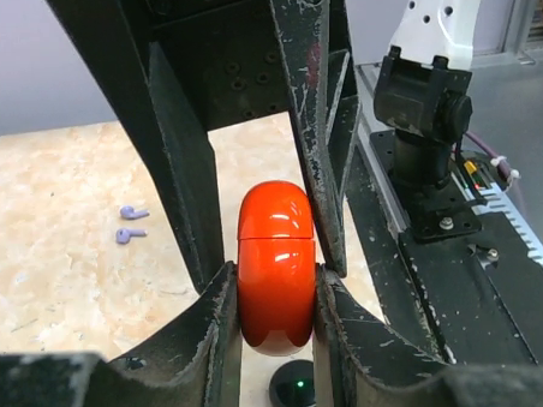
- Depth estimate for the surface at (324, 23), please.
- ~12.6 cm
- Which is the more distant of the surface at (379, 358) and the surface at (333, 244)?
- the surface at (333, 244)
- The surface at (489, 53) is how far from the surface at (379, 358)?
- ~81.5 cm
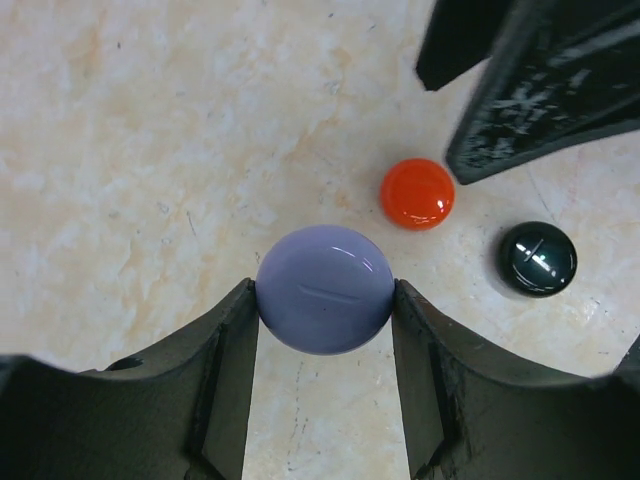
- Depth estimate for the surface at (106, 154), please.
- ~29.7 cm
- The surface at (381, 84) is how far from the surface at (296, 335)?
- ~22.2 cm
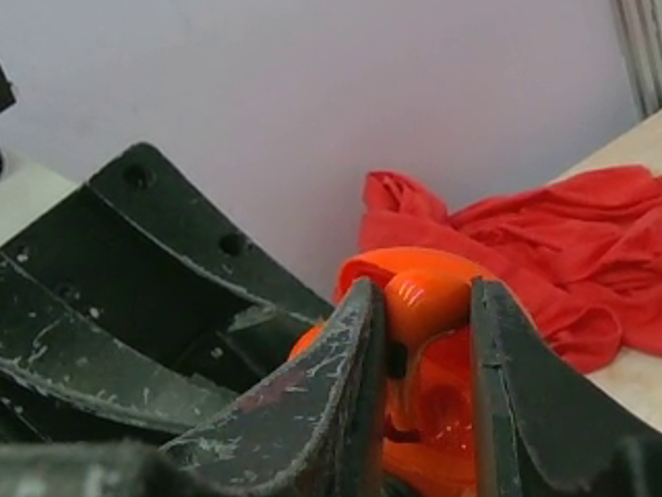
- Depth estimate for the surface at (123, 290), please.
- ~22.3 cm
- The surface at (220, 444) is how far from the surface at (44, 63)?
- ~61.8 cm
